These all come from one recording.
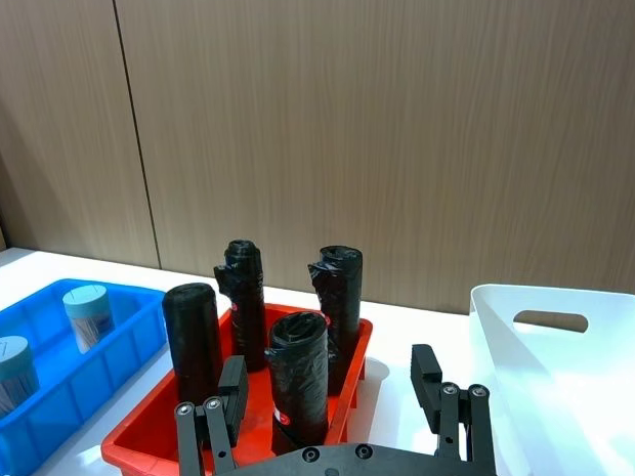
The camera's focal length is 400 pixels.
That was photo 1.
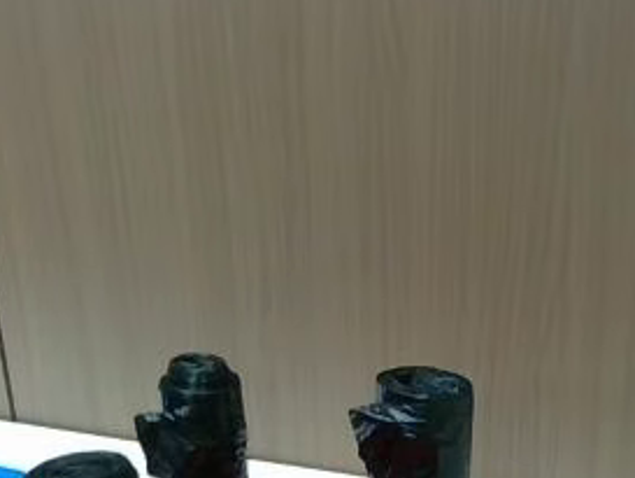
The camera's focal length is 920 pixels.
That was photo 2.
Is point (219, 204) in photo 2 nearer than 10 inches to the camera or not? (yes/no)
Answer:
no
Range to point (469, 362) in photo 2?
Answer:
24.1 inches
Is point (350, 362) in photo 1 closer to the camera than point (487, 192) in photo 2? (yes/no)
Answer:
yes
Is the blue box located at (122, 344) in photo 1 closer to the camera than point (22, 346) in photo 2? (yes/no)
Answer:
yes
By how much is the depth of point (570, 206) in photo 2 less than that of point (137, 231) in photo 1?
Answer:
7.6 inches
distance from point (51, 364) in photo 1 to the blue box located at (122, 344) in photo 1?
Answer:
5.2 inches
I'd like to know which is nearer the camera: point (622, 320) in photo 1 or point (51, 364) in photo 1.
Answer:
point (622, 320) in photo 1
